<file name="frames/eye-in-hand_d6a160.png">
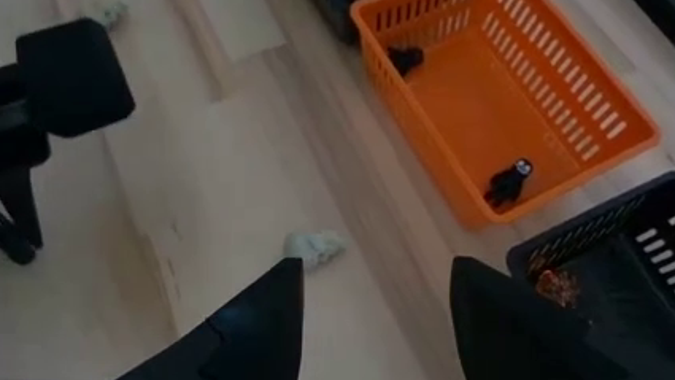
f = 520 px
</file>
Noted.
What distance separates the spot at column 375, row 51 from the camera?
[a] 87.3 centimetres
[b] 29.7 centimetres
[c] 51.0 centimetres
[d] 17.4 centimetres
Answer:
[b]
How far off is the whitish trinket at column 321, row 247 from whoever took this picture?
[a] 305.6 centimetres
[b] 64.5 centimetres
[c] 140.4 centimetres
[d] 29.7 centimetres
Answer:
[d]
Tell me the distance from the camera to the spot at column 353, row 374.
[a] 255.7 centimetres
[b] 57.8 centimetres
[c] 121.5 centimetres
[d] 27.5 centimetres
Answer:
[d]
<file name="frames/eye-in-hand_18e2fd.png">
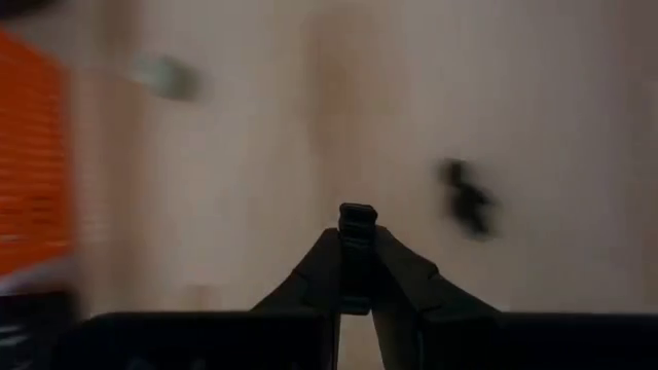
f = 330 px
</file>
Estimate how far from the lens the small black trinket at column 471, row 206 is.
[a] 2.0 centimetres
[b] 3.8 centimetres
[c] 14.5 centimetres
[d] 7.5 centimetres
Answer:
[c]
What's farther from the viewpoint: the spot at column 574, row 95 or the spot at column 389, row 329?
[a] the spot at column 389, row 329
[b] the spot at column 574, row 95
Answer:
[b]
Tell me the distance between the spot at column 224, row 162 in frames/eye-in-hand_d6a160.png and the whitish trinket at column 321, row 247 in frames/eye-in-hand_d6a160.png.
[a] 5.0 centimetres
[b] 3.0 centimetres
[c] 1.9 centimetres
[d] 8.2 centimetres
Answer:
[d]
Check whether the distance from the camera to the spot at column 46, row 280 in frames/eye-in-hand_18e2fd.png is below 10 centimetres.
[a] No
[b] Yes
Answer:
[a]
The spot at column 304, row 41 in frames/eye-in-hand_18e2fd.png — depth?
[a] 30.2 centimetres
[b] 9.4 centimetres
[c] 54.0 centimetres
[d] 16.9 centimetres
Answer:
[d]
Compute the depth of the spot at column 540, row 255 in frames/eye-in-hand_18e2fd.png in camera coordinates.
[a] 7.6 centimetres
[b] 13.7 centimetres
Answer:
[b]
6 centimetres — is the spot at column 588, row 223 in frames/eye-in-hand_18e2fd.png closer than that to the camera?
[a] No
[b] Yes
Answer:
[a]
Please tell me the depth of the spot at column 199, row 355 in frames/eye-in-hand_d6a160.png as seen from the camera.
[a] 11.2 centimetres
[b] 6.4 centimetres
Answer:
[b]
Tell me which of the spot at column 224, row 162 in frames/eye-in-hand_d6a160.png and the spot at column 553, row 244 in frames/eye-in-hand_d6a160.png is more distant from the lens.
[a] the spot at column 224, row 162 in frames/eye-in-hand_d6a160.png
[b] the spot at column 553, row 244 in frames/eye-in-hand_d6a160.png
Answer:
[a]
